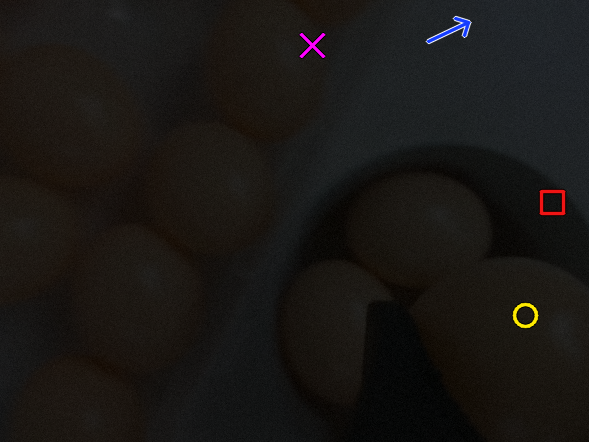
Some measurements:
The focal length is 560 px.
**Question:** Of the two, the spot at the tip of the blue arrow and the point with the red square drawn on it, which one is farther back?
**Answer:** The spot at the tip of the blue arrow.

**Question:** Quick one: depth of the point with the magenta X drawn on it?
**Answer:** 20 centimeters.

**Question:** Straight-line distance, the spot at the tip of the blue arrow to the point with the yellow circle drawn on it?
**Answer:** 19 centimeters.

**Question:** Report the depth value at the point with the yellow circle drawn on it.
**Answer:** 10 centimeters.

